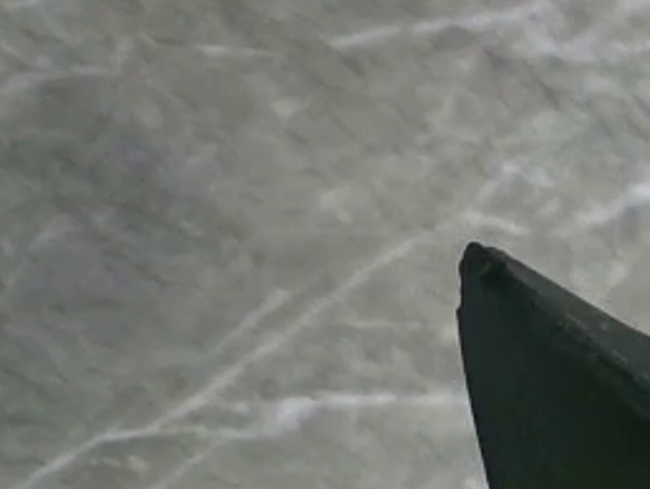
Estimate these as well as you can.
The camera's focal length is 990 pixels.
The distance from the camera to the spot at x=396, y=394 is 15 inches.
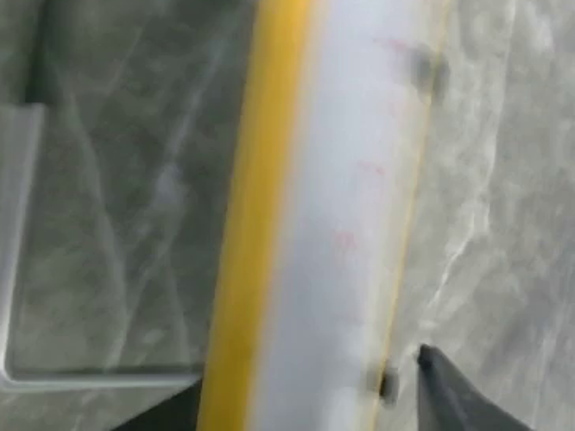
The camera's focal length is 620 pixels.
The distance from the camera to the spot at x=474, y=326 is 15 inches.
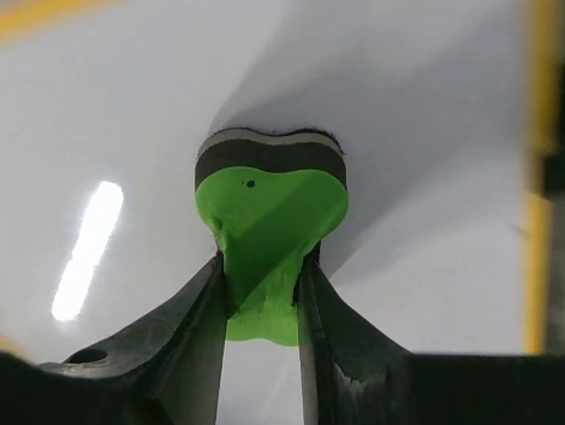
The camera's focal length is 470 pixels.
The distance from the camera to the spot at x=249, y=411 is 9 inches.
